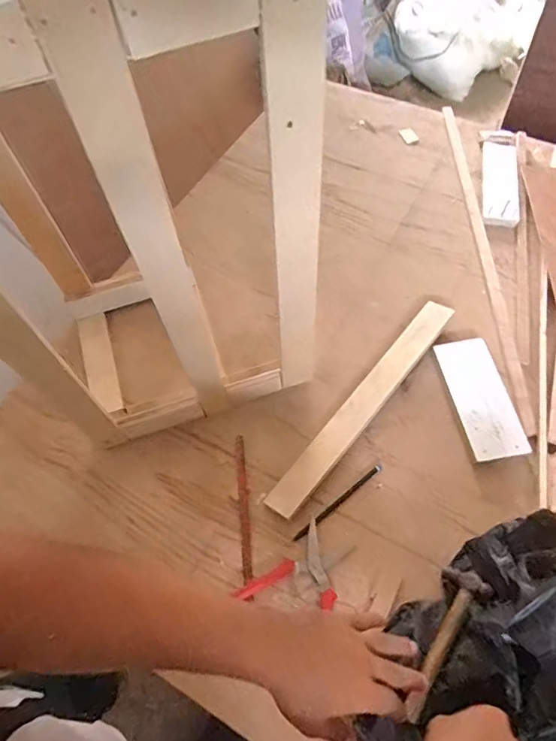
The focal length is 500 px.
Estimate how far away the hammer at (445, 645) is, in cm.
61.1
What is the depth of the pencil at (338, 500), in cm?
72.8
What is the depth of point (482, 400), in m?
0.771
